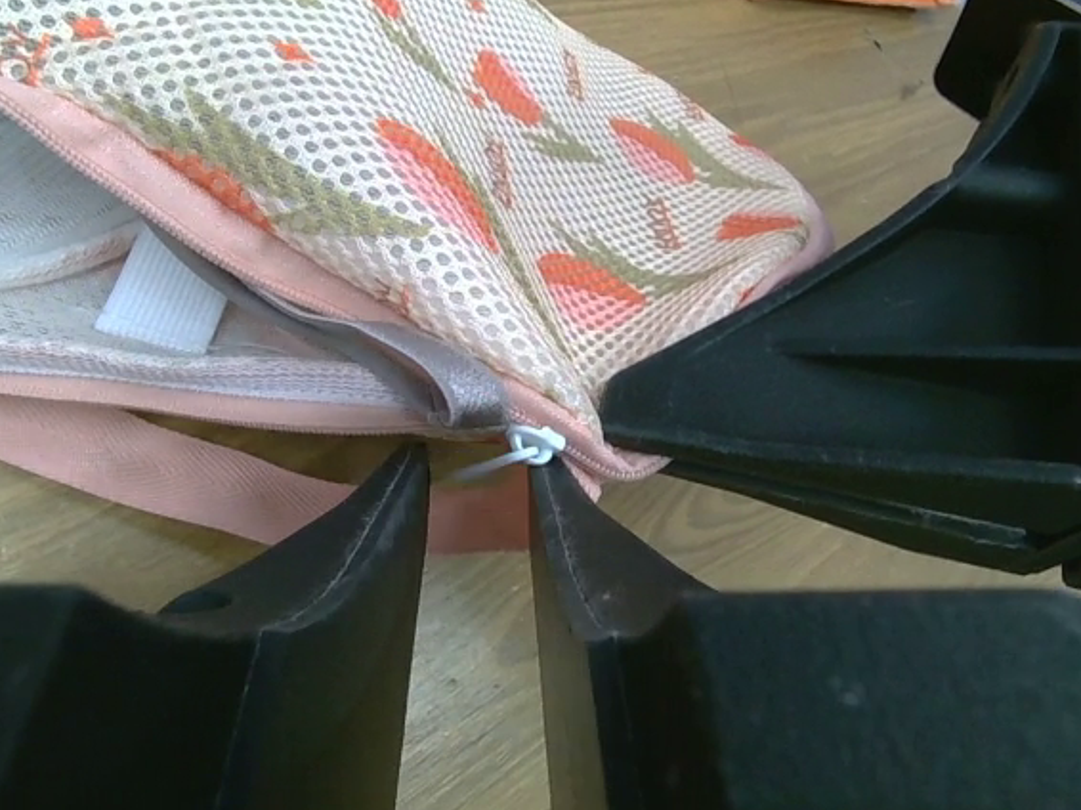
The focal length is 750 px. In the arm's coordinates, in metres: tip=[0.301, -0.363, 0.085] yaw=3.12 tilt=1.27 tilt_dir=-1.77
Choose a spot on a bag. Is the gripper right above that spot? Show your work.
Bag: at (264, 165)
Where the gripper would land: (477, 464)
Gap right in the image ≈ -0.051 m
Gap up in the image ≈ 0.039 m
Image right, in the arm's axes = (cos(yaw), sin(yaw)) = (cos(3.12), sin(3.12)) = (-1.000, 0.022)
Image up, in the arm's axes = (-sin(yaw), cos(yaw)) = (-0.022, -1.000)
Move = gap right * image right + gap up * image up = -0.051 * (-1.000, 0.022) + 0.039 * (-0.022, -1.000) = (0.050, -0.040) m
Target = tip + move = (0.301, -0.363) + (0.050, -0.040) = (0.351, -0.403) m
Length of the move = sqrt(0.050^2 + (-0.040)^2) = 0.064 m
Lined up (within 0.02 m)? 0.064 >= 0.02, so no
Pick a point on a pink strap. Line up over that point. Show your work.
Pink strap: at (104, 451)
Where the gripper would land: (477, 464)
Gap right in the image ≈ -0.065 m
Gap up in the image ≈ 0.007 m
Image right, in the arm's axes = (cos(yaw), sin(yaw)) = (cos(3.12), sin(3.12)) = (-1.000, 0.022)
Image up, in the arm's axes = (-sin(yaw), cos(yaw)) = (-0.022, -1.000)
Move = gap right * image right + gap up * image up = -0.065 * (-1.000, 0.022) + 0.007 * (-0.022, -1.000) = (0.065, -0.008) m
Target = tip + move = (0.301, -0.363) + (0.065, -0.008) = (0.366, -0.371) m
Length of the move = sqrt(0.065^2 + (-0.008)^2) = 0.065 m
Lined up already (within 0.02 m)? 0.065 >= 0.02, so no
